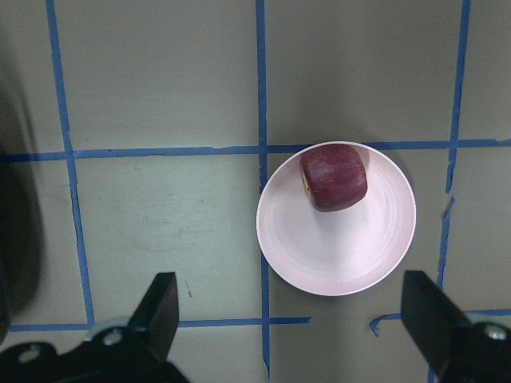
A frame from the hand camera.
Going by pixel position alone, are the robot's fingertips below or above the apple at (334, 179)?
below
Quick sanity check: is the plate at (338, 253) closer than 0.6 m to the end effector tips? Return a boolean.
true
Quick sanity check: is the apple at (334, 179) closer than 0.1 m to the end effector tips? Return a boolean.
false
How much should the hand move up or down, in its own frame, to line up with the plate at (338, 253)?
down 0.112 m
